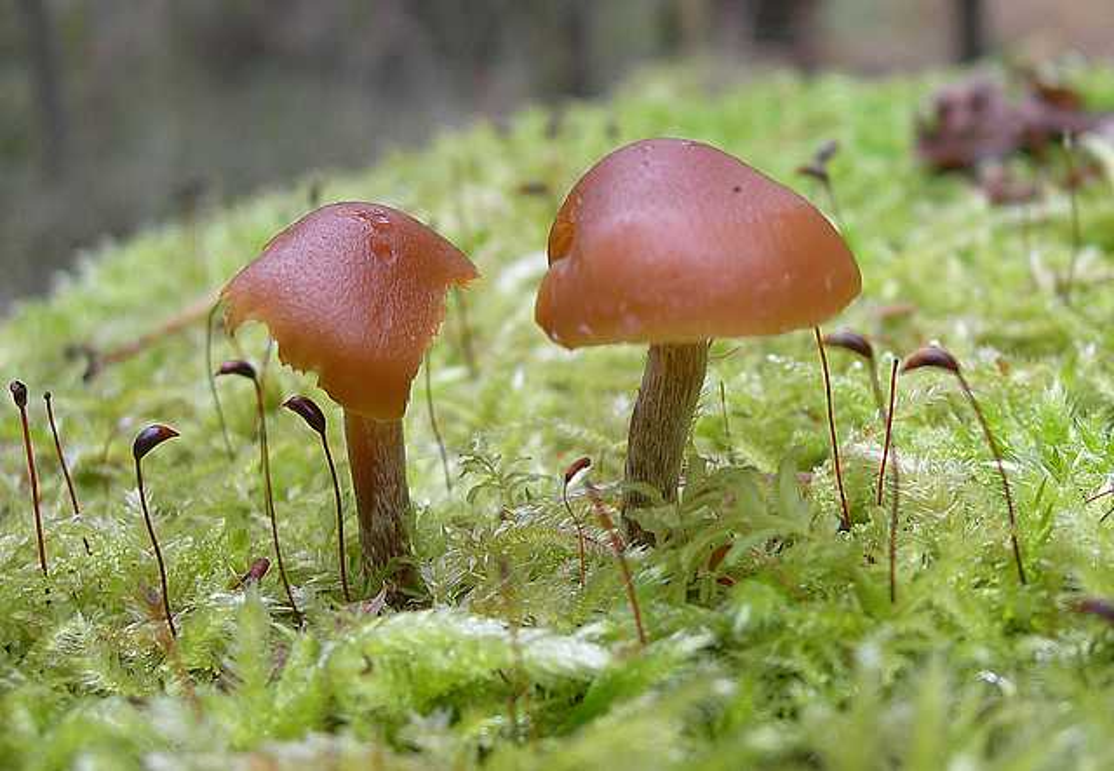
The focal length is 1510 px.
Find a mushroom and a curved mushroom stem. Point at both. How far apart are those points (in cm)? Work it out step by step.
Mushroom: pixel (684, 279), depth ≈ 13.1 cm
Curved mushroom stem: pixel (662, 425), depth ≈ 15.5 cm
Gap across the image ≈ 1.3 cm
Depth gap = 15.5 - 13.1 = 2.4 cm
Total distance = √(gap across the image² + depth gap²) = √(1.3² + 2.4²) = 2.7 cm
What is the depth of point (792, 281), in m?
0.134
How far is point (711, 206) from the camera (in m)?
0.134
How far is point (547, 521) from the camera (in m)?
0.159
